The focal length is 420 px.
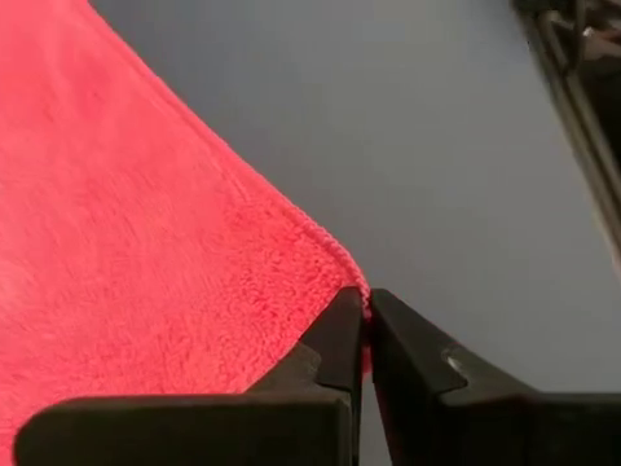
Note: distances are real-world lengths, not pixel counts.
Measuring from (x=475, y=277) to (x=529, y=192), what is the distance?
60 millimetres

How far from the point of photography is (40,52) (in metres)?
0.19

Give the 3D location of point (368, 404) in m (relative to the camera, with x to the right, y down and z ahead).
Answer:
(0.023, 0.068, 0.164)

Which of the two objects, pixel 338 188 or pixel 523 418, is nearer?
pixel 523 418

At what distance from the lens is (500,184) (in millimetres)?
215

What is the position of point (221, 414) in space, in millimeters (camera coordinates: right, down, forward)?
(-7, 15, 35)

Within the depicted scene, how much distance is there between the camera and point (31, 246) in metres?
0.16

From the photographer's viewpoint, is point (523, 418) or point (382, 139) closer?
point (523, 418)

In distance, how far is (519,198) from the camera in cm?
21.2

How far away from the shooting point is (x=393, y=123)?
222 mm

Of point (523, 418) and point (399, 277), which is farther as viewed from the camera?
point (399, 277)

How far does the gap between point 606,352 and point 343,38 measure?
21.1 cm

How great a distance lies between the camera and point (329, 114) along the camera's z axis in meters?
0.22

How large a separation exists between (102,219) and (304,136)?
0.10m

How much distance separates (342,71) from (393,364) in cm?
19.1

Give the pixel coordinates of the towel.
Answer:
(342, 277)

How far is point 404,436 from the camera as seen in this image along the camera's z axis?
0.07m

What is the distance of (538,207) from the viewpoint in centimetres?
21.2
